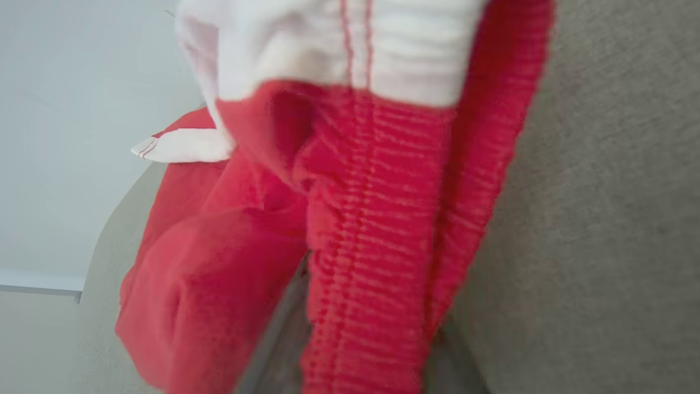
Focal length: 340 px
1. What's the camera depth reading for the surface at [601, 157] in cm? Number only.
7
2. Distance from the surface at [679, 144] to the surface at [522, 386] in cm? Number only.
6
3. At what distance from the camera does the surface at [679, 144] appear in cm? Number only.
6
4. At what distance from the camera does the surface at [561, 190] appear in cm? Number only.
8
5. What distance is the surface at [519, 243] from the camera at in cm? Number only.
8
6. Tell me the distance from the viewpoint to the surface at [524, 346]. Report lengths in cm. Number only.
7
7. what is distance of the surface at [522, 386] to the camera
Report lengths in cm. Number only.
7
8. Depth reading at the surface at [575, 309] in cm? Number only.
7
